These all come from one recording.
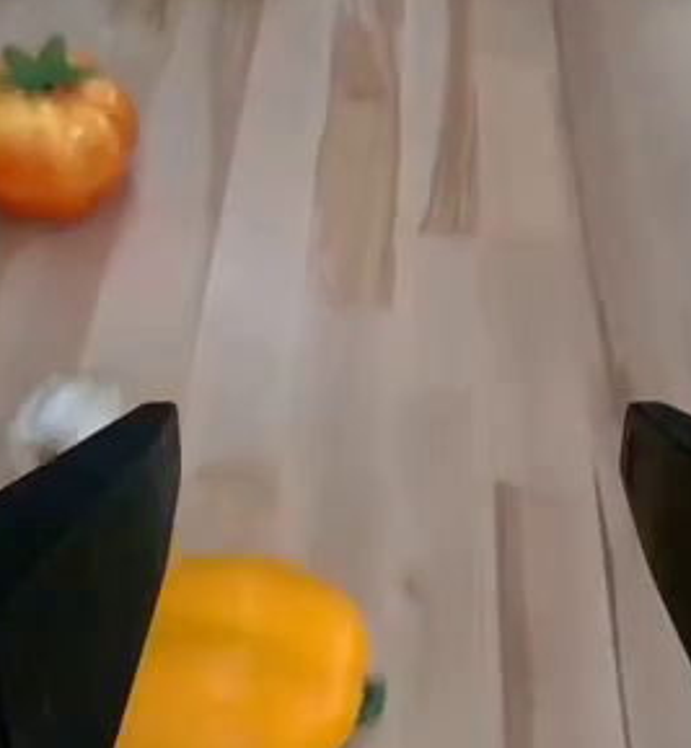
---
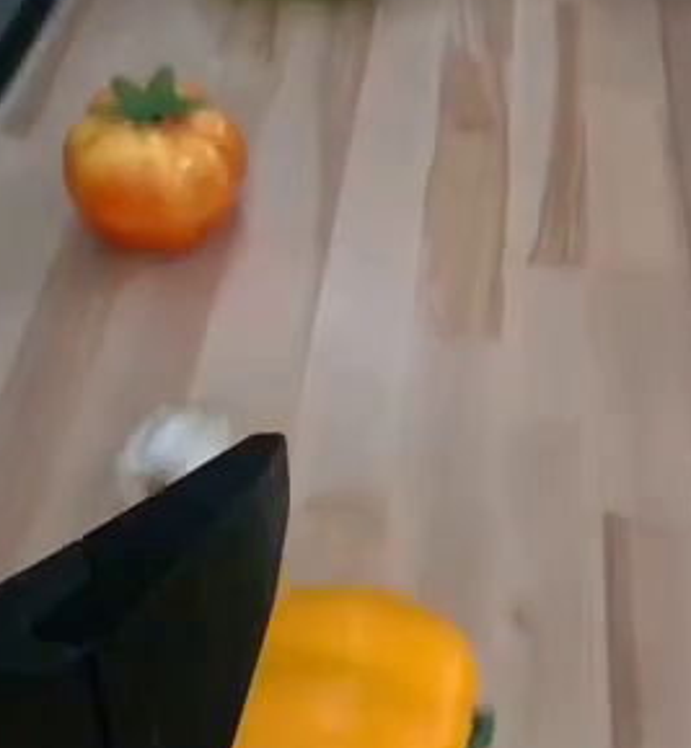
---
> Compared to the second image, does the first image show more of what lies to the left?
No.
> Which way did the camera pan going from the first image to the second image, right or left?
Left.
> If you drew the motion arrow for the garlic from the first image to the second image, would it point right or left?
Right.
